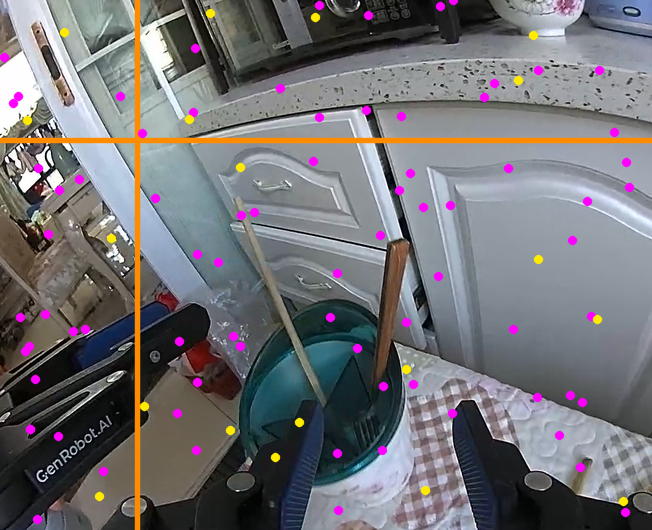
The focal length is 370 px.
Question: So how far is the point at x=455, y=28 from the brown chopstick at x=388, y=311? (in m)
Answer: 0.359

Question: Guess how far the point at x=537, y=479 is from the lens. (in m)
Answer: 0.064

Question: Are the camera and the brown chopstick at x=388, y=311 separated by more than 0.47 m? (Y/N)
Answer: N

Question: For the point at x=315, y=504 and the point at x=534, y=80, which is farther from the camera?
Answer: point at x=315, y=504

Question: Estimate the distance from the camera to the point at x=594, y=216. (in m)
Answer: 0.291

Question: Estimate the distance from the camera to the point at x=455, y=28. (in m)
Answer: 0.350

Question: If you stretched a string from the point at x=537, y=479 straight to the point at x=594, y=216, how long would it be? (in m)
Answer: 0.327

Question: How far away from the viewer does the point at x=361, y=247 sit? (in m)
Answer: 0.567

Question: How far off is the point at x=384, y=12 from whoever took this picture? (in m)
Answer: 0.384

